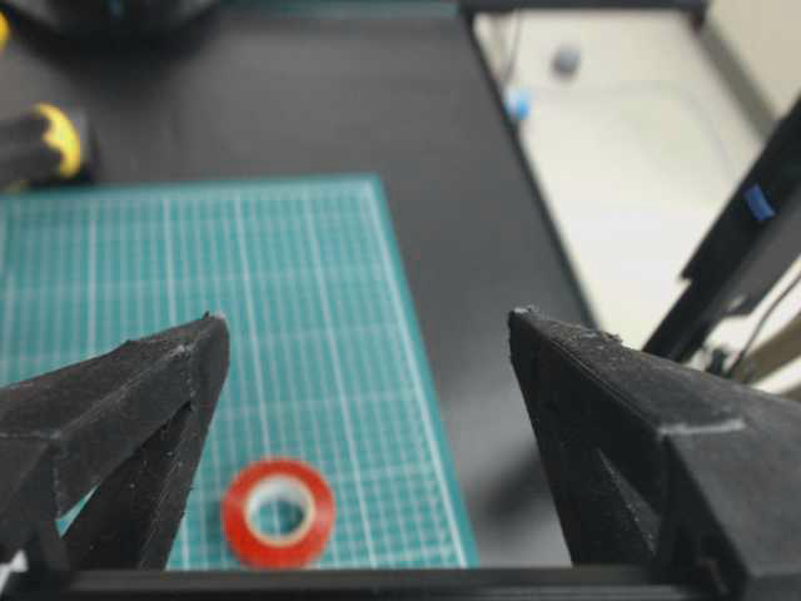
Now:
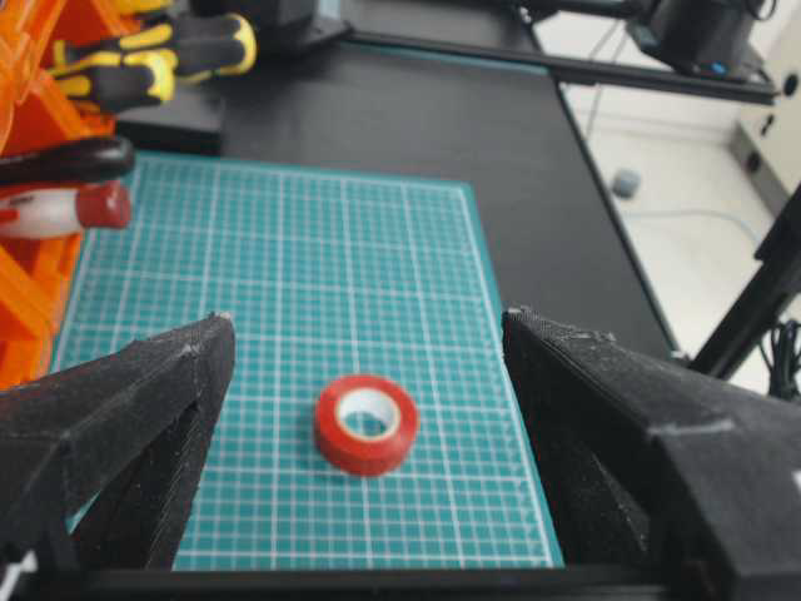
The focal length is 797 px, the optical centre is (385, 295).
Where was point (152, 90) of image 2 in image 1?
out of view
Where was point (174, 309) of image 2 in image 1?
hidden
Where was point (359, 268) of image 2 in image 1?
[262, 308]
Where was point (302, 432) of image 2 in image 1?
[213, 535]
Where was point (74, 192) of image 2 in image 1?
out of view
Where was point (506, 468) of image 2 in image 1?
[433, 539]
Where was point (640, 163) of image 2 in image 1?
[580, 34]
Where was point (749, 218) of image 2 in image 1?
[695, 82]
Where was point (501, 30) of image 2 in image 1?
out of view
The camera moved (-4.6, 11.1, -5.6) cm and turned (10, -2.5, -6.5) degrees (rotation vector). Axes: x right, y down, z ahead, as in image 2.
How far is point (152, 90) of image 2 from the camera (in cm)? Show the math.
Same point in image 1: out of view, so can't triangulate
Estimated depth ≈ 37.5 cm
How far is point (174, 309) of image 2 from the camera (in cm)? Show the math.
Same point in image 1: hidden, so can't triangulate
Estimated depth ≈ 51.2 cm
